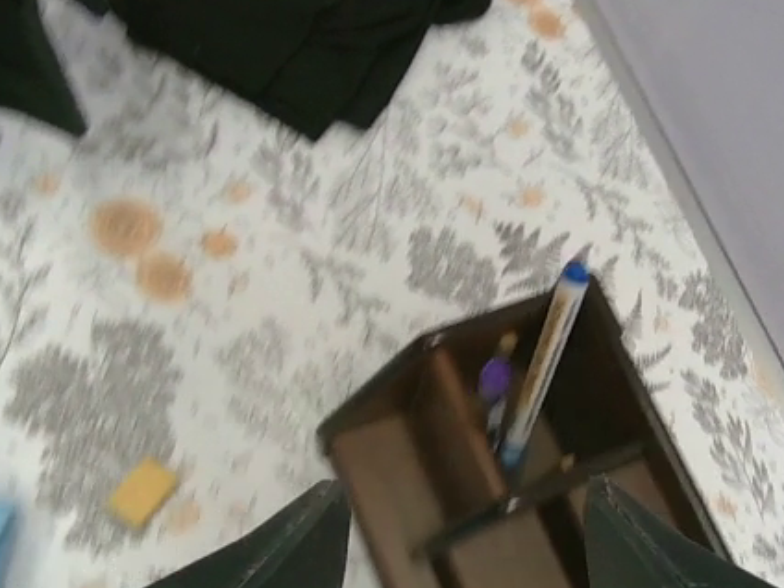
Q1. To grab the black cloth seen at (x=313, y=34), do I steer left or right?
A1. left

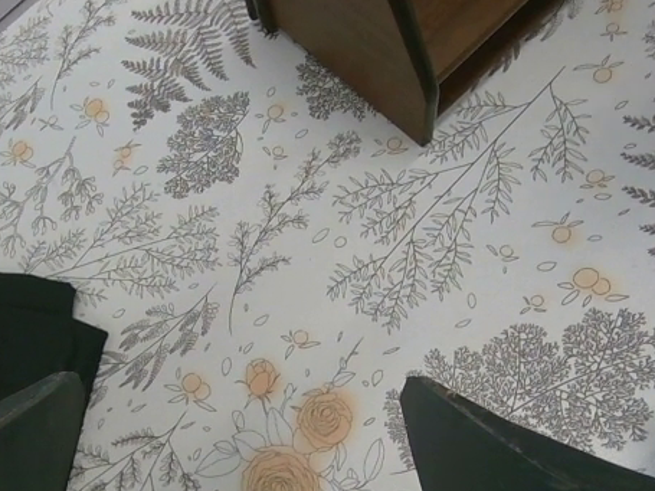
Q2. To grab the dark brown wooden organizer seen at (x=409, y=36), do I steer left or right?
A2. right

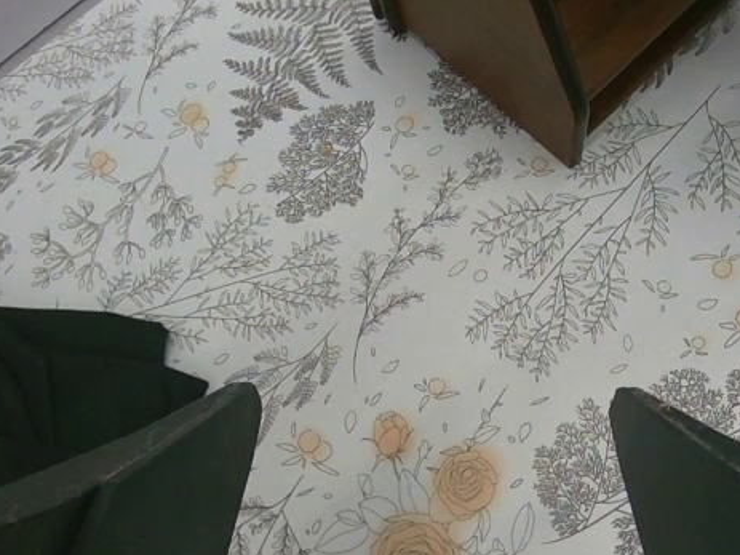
Q3. To grab the black cloth seen at (x=42, y=386), do I steer left or right?
A3. left

